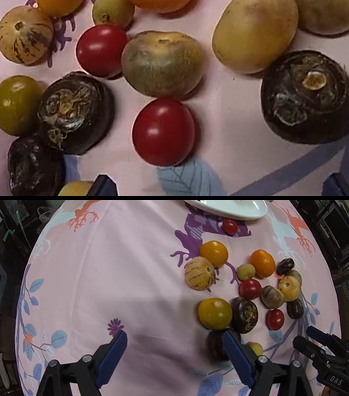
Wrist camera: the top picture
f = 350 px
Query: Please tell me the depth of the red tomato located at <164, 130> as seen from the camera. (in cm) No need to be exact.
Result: 15 centimetres
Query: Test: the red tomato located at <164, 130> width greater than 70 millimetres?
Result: No
